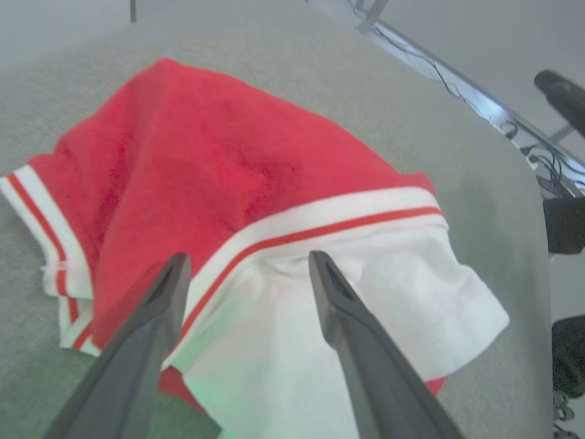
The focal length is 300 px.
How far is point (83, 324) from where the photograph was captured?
0.120m

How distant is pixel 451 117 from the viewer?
405mm

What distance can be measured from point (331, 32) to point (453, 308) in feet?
1.415

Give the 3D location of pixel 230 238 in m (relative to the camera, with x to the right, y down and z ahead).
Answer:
(-0.026, 0.008, 0.126)

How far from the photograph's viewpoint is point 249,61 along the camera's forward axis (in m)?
0.303

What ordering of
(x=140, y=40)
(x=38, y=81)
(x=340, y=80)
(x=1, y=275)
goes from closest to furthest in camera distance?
1. (x=1, y=275)
2. (x=38, y=81)
3. (x=140, y=40)
4. (x=340, y=80)

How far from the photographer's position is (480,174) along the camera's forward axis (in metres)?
0.352

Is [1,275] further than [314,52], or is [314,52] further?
[314,52]

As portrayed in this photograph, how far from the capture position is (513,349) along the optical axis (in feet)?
0.797

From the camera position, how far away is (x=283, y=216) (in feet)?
0.426

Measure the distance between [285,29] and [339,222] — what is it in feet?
1.167

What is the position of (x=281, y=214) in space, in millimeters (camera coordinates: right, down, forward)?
(-5, -2, 130)

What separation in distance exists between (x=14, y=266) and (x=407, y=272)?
180mm

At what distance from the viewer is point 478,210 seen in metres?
0.313

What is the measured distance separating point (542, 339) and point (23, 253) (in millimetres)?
375

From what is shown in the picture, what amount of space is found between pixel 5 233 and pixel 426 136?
14.85 inches

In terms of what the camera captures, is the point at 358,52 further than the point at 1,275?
Yes

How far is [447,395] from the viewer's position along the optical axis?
0.630ft

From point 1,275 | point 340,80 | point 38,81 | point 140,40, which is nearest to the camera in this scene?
point 1,275

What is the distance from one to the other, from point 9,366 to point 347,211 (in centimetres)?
15.4

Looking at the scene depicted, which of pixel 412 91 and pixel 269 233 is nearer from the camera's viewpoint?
pixel 269 233

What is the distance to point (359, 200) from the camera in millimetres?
134

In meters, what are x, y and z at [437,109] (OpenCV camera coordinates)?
(0.184, -0.141, 0.403)
